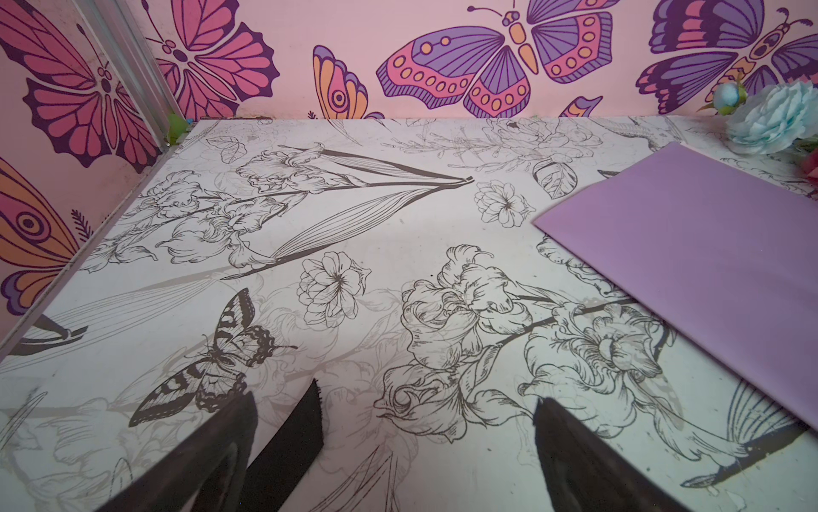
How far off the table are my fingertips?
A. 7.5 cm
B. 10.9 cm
A
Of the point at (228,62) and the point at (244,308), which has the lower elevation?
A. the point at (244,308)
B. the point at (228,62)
A
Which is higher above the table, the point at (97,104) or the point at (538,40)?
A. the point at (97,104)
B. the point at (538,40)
B
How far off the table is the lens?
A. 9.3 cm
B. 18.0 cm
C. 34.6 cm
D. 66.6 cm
B
